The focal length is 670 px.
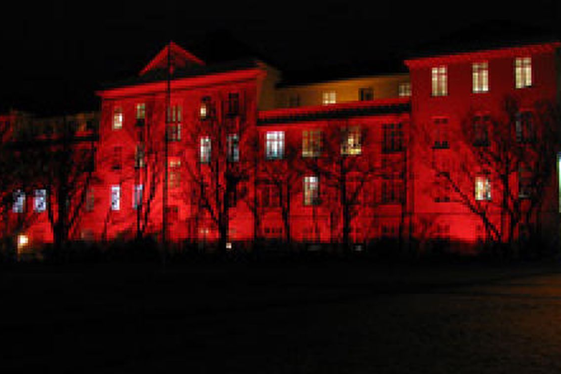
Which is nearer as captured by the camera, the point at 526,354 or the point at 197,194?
the point at 526,354

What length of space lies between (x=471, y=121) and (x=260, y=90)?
17463 millimetres

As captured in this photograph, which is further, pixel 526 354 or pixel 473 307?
pixel 473 307

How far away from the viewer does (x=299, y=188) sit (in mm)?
50955

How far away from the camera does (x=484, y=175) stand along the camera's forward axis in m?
44.7

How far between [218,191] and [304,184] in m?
6.56

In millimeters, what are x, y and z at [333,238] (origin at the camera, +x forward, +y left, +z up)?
(47808, -3766, -3681)

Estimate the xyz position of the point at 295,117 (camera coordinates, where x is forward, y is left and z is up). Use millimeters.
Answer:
(51894, -1185, 5366)

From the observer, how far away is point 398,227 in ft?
154

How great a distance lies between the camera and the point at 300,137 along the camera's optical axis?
171ft

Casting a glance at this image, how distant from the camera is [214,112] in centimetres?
5381

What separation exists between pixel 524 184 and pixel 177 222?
26.5 m

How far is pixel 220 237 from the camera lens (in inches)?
1838

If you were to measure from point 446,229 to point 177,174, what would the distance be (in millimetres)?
22392

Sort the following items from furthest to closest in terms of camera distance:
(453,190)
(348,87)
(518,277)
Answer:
1. (348,87)
2. (453,190)
3. (518,277)

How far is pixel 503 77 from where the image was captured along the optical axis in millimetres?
45362

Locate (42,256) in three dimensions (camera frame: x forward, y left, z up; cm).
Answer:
(4259, 1518, -445)

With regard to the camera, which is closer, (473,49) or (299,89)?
(473,49)

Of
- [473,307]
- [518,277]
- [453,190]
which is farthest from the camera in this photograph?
[453,190]

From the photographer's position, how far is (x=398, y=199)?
4754 centimetres

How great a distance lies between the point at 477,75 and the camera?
4630 cm

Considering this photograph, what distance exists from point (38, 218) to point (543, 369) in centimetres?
5825

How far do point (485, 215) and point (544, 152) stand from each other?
5267 millimetres
